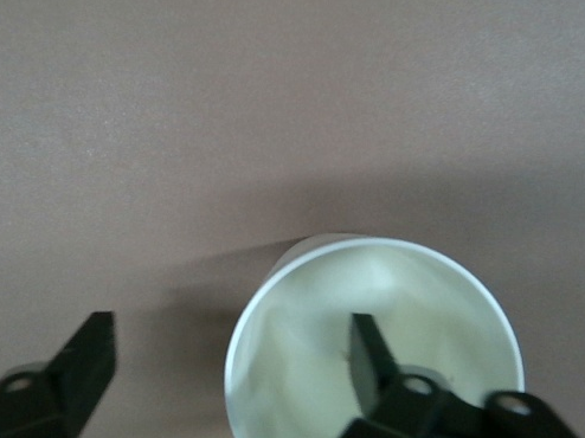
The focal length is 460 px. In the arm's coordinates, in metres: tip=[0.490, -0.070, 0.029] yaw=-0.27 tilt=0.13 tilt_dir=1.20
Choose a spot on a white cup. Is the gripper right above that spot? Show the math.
White cup: pixel (289, 393)
Spot straight below the gripper: (231, 344)
Offset right in the picture ≈ 0.020 m
Offset up in the picture ≈ -0.020 m
Picture right, in the arm's axes = (cos(yaw), sin(yaw)) = (cos(-0.27), sin(-0.27)) = (0.964, -0.267)
Picture up, in the arm's axes = (-sin(yaw), cos(yaw)) = (0.267, 0.964)
Move = offset right × picture right + offset up × picture up = 0.020 × (0.964, -0.267) + (-0.020) × (0.267, 0.964) = (0.014, -0.025) m
Goal = tip + move = (0.490, -0.070) + (0.014, -0.025) = (0.504, -0.095) m
Distance to move = √(0.014² + (-0.025)²) = 0.029 m
Lined up (within 0.02 m)? 0.029 ≥ 0.02, so no
